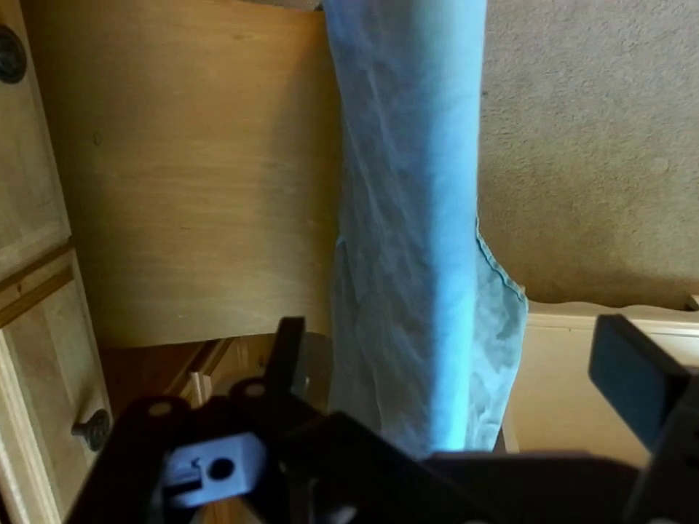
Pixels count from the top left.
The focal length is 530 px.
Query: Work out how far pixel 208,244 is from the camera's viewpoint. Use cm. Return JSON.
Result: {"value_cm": 61.8}
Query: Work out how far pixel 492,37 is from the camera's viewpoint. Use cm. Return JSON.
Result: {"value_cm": 84.2}
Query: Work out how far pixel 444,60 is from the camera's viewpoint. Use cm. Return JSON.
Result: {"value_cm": 14.1}
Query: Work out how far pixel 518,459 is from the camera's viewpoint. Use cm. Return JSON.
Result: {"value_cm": 9.5}
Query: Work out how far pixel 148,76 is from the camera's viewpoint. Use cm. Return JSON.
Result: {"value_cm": 55.5}
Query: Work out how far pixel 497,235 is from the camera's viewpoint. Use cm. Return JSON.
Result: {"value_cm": 96.9}
